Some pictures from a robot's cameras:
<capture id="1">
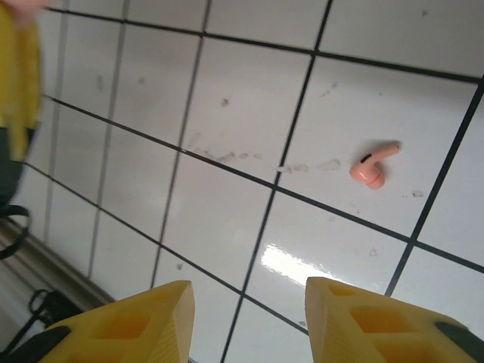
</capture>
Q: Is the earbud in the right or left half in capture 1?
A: right
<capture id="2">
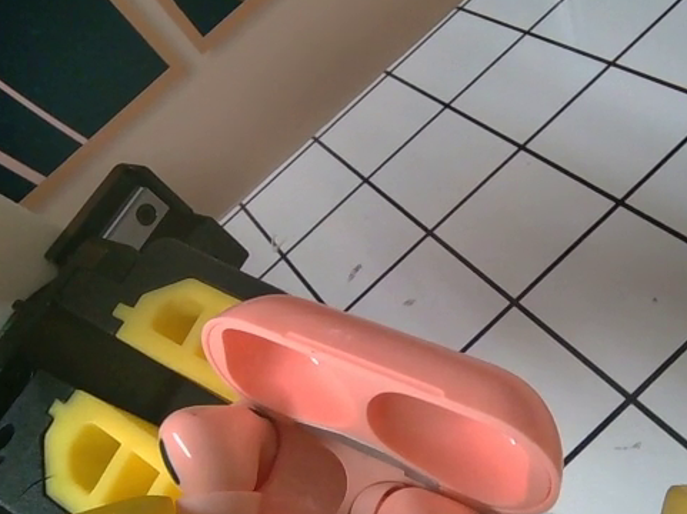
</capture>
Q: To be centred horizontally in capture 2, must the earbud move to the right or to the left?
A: right
